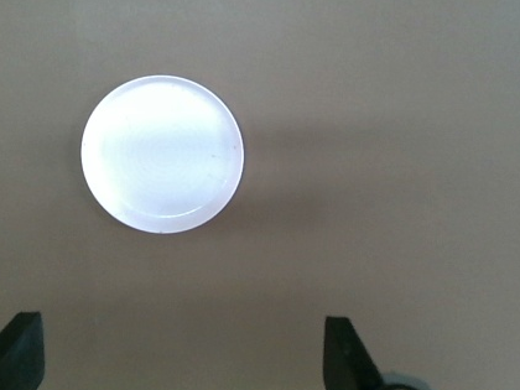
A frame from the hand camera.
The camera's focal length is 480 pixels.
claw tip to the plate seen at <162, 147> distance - 16.0 in.
